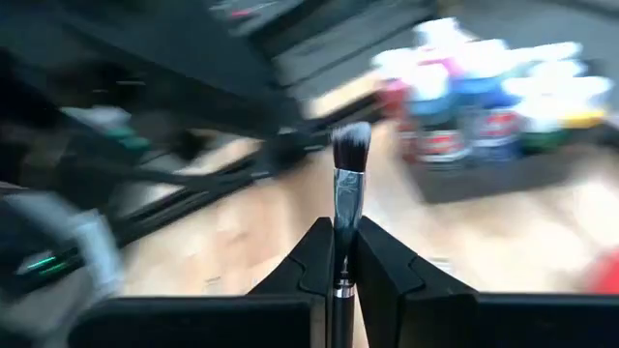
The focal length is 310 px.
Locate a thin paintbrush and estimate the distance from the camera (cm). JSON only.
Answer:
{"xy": [345, 197], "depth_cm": 9.4}

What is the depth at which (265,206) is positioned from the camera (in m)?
0.53

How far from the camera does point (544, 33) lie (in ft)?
5.80

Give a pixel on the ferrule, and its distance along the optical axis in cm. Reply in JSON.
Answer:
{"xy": [342, 248], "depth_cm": 9.3}

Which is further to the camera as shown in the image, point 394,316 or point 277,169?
point 277,169

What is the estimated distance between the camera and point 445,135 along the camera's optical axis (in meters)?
0.31

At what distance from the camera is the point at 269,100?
113 mm

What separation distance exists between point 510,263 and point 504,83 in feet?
0.56

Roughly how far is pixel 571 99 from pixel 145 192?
76.9 centimetres

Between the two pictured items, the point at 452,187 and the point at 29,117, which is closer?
the point at 29,117

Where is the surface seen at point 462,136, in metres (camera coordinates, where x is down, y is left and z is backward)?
(-0.037, -0.148, -0.315)

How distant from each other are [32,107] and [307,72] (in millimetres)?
2919

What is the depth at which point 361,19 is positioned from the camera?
3.23 metres

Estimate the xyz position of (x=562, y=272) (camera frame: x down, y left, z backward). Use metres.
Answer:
(0.089, -0.222, -0.280)

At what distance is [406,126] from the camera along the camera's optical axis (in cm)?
33.4

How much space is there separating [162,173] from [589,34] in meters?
2.10

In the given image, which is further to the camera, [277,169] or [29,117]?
[277,169]

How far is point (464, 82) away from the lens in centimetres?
29.1

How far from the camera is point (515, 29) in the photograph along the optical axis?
75.38 inches
